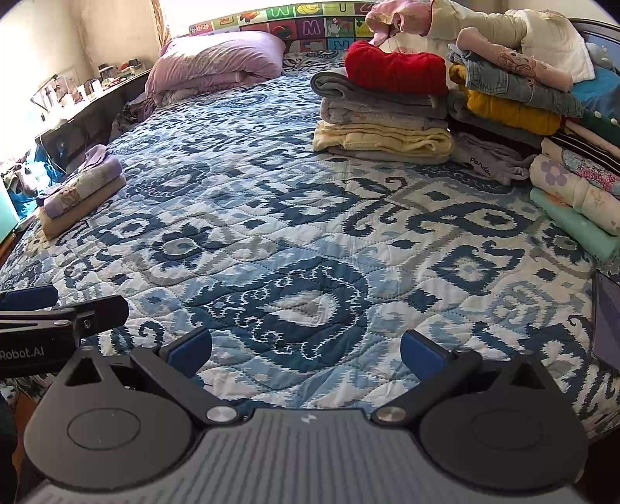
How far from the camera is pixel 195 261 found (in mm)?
379

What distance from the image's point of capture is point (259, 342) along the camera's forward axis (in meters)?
0.292

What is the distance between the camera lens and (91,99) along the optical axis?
1067 mm

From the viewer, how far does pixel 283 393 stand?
25.3cm

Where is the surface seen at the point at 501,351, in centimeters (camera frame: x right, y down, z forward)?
(20.6, 9.4, 24.4)

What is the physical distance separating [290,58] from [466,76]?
1.509 metres

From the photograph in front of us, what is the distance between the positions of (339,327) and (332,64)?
5.208ft

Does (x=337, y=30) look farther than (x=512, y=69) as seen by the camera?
Yes

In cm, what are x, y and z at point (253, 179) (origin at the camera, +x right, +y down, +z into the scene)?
(-9.7, -15.0, 50.6)

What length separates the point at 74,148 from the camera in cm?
146.2

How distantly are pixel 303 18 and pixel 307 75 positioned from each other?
565 mm

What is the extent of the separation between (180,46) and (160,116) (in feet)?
1.395

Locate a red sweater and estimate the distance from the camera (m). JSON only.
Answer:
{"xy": [395, 69], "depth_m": 0.386}

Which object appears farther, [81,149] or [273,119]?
[81,149]

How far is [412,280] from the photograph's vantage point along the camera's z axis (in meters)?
0.320

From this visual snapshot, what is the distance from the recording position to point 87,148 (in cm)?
158.4

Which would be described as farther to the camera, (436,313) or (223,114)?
(223,114)

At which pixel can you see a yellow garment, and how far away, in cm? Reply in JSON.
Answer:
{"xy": [508, 110], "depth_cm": 33.1}

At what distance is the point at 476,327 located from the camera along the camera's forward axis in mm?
269
